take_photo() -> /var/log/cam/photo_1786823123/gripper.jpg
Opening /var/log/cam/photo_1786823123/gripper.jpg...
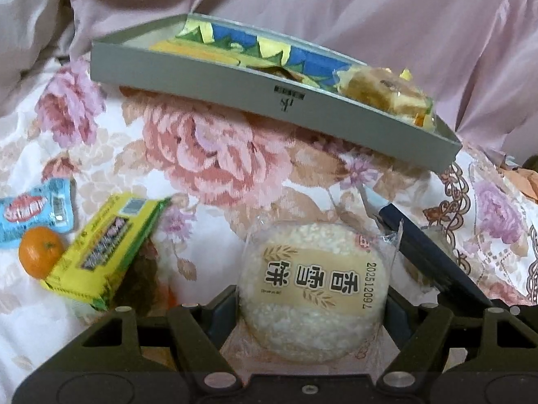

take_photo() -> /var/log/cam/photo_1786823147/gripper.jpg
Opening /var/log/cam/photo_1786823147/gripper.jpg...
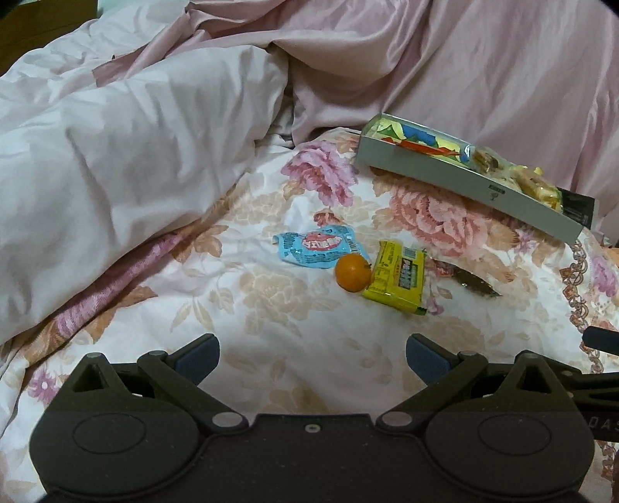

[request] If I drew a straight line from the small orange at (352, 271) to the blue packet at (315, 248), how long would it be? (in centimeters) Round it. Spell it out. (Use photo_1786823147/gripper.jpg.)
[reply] five centimetres
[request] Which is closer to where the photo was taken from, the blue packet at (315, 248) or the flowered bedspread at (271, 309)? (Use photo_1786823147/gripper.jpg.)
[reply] the flowered bedspread
